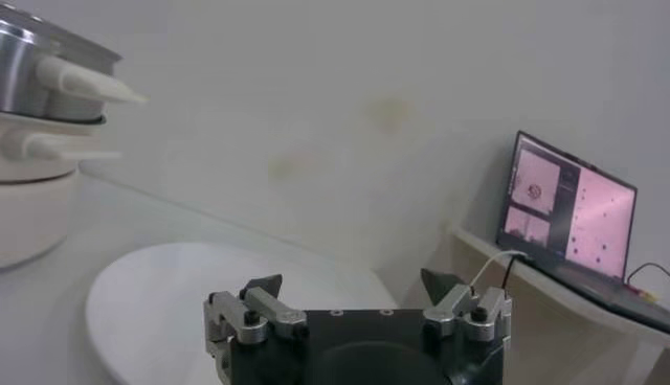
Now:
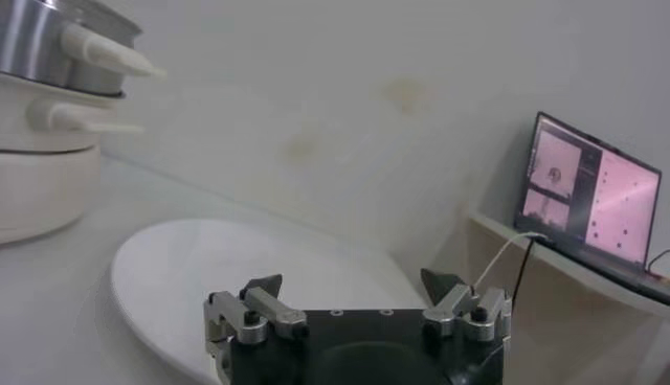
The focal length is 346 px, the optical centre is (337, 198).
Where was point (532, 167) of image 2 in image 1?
[513, 185]
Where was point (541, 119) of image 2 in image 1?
[521, 138]
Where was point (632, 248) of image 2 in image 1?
[611, 263]
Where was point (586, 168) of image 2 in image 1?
[565, 186]
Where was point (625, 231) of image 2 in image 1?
[604, 246]
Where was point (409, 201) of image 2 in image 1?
[394, 218]
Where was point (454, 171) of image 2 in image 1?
[438, 188]
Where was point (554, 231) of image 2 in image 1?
[535, 248]
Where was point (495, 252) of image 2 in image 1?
[478, 270]
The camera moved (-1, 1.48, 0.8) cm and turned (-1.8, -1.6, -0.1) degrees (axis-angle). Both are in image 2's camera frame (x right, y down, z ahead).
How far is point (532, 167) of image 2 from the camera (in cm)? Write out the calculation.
Same point in image 1: (513, 185)
Lens distortion: small
With the camera's turn undone = (513, 185) rotated by (1.8, 1.6, 0.1) degrees = (526, 174)
Shift in y = 174 - 167 = 7 px, too small to triangulate
Depth by eye ≈ 71.0 cm
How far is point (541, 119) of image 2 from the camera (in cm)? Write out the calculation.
Same point in image 1: (521, 138)
Lens distortion: small
With the camera's turn undone = (521, 138) rotated by (1.8, 1.6, 0.1) degrees = (535, 126)
Shift in y = 126 - 119 = 7 px, too small to triangulate
Depth by eye ≈ 73.2 cm
